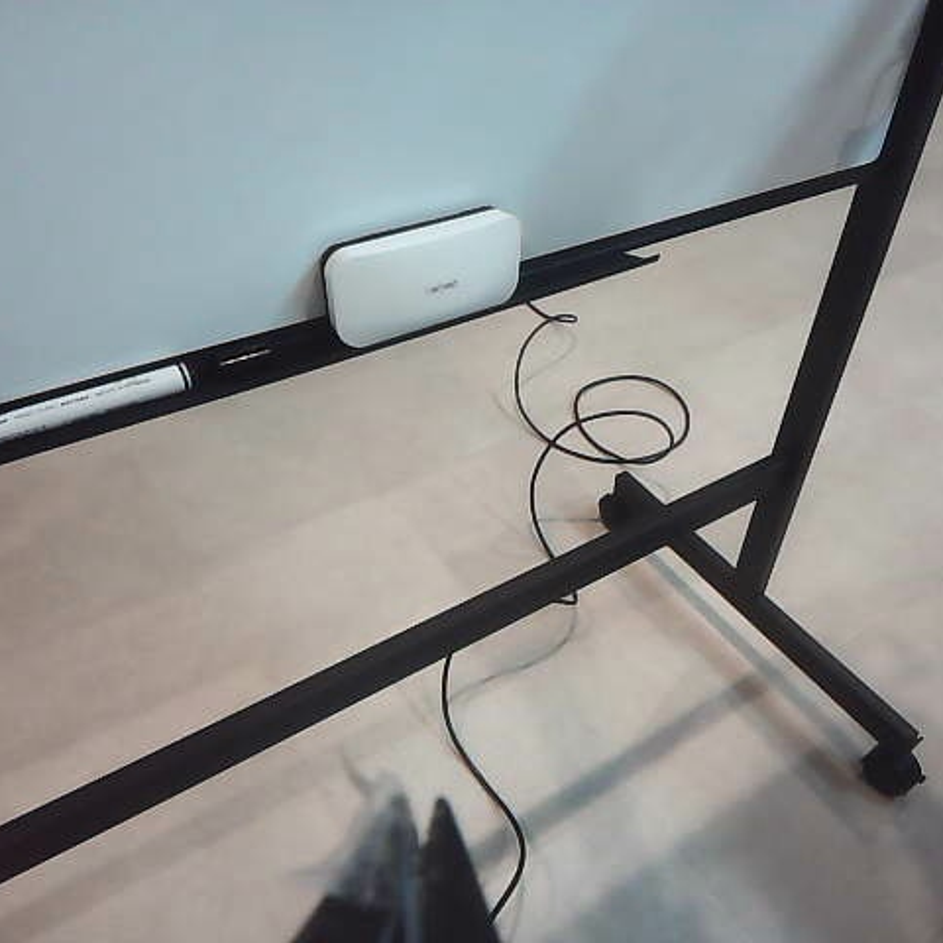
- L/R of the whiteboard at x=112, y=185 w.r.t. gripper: Left
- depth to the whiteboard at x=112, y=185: 43.7 centimetres
